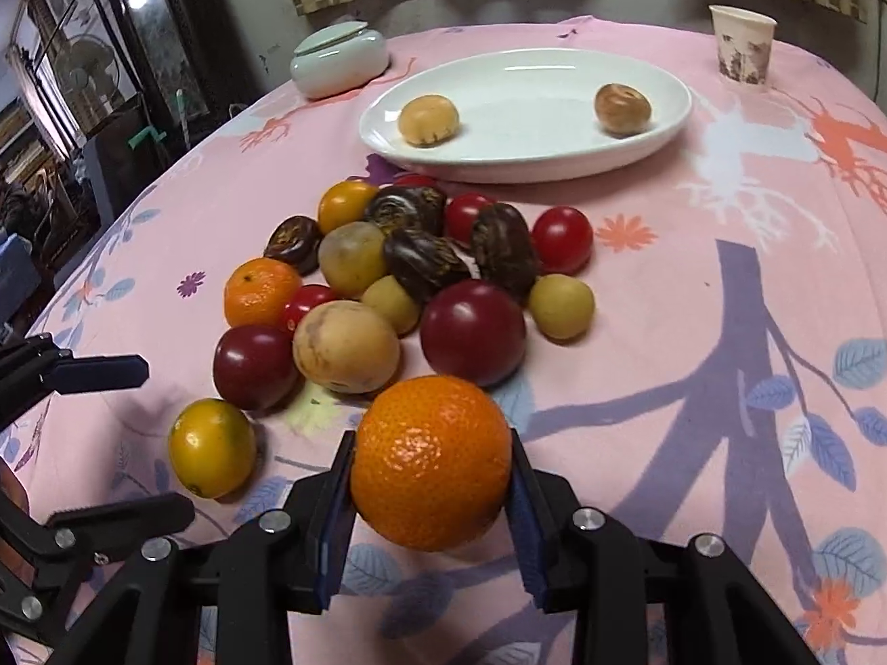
- Loading items starting from the right side of the image, is the white jar loaded before or after the paper cup?
(A) before (B) after
- B
- Lowering the maximum range of a depth filter until one of the white jar or the paper cup is dropped, which goes first?
(A) the paper cup (B) the white jar
- B
- In the camera image, is it false that the white jar isn't on the red tomato near 560,231's left?
(A) no (B) yes
- B
- Starting at the camera, which would the arm touch after the longer straight move, the orange near 429,479 or the white jar?
(A) the white jar (B) the orange
- A
- Does the left side of the frame lie nearer to the paper cup than the right side does?
(A) yes (B) no
- B
- Someone says the paper cup is nearer to the camera than the orange near 429,479. Are they right?
(A) yes (B) no
- B
